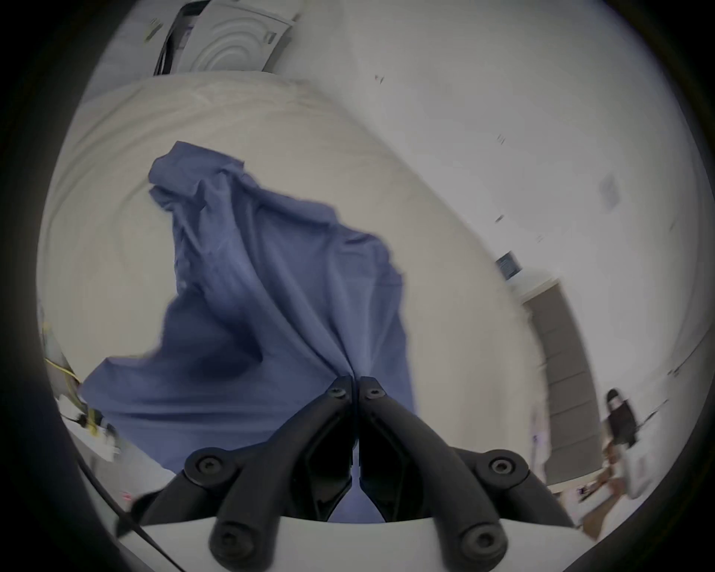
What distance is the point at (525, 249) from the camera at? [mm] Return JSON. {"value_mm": 1014}
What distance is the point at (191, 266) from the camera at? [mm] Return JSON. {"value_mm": 151}
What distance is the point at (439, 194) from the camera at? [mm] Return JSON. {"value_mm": 1013}
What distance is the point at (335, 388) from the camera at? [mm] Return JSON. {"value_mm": 92}
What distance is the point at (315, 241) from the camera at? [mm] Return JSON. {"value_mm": 250}
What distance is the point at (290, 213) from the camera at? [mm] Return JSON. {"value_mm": 243}
